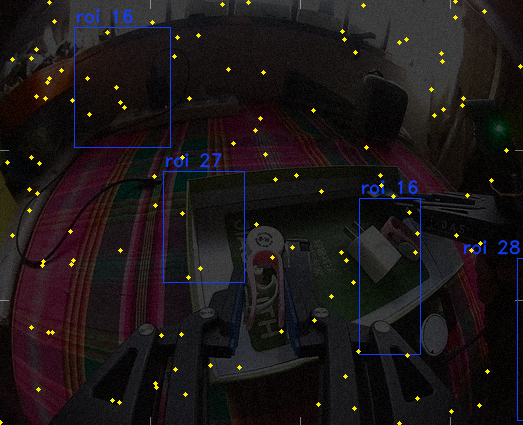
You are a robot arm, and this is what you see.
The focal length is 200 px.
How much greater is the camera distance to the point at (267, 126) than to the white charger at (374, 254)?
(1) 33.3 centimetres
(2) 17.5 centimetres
2
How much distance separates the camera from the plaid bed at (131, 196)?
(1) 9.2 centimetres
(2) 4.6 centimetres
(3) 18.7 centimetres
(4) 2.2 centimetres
3
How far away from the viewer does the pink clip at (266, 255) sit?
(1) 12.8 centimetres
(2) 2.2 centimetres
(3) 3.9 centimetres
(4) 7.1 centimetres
1
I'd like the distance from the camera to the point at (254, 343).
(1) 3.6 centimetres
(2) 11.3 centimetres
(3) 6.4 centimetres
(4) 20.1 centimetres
2
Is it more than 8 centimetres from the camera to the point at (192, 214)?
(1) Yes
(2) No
1
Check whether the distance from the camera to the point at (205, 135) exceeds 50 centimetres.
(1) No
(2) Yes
1
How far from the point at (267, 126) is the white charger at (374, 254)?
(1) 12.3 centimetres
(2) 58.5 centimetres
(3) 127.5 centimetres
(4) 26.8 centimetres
4
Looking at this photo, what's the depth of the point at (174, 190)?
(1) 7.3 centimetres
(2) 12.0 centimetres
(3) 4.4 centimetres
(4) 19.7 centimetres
4
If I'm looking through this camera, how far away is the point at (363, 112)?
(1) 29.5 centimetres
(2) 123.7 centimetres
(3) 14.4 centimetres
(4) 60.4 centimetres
1
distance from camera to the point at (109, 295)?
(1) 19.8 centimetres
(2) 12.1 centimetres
2
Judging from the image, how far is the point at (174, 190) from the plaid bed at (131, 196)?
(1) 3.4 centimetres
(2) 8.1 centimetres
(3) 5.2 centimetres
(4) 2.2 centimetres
3
